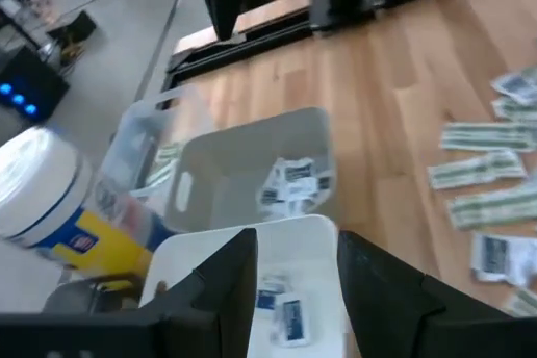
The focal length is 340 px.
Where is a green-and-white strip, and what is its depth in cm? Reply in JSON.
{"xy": [522, 203], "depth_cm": 31.2}
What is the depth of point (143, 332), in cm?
3.4
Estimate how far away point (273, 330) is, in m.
0.34
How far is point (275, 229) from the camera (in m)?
0.33
